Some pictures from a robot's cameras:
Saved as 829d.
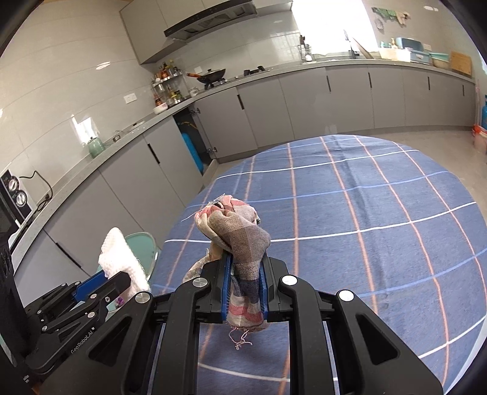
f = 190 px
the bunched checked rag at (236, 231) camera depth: 10 cm
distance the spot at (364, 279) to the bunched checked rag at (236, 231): 17 cm
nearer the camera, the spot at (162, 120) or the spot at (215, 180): the spot at (215, 180)
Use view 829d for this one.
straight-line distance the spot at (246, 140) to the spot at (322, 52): 140 cm
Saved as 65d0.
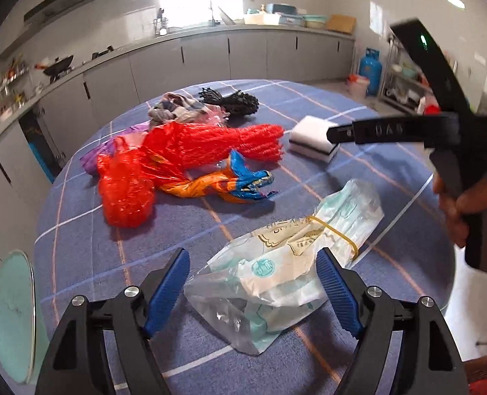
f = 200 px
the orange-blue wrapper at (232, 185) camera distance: 17 cm
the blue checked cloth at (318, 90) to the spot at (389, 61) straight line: 254 cm
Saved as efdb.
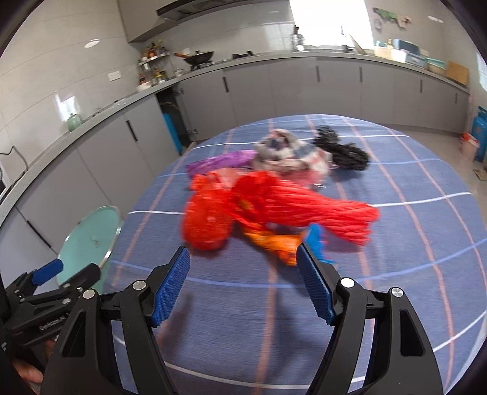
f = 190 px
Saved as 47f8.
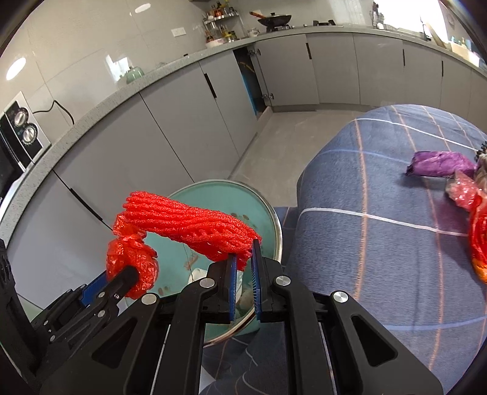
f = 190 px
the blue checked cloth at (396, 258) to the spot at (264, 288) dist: 12 cm
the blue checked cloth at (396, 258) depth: 11 cm
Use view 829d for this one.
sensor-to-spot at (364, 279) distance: 17 cm
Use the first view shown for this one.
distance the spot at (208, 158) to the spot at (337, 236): 189 cm
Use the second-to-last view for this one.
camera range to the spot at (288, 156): 22 cm
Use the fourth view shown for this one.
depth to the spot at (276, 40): 108 cm
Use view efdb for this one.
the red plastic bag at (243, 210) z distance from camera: 19 cm
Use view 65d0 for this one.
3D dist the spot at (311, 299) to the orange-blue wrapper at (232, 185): 11 cm
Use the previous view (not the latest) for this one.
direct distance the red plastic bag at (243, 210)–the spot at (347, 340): 16 cm
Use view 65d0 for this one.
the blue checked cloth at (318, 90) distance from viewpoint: 38 cm
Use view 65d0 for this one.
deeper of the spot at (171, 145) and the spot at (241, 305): the spot at (171, 145)
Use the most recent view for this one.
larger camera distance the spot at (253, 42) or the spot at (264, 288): the spot at (253, 42)
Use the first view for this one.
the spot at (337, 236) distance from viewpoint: 23 cm
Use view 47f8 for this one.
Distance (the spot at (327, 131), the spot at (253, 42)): 96 cm
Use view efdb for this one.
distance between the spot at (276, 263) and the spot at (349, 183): 15 cm
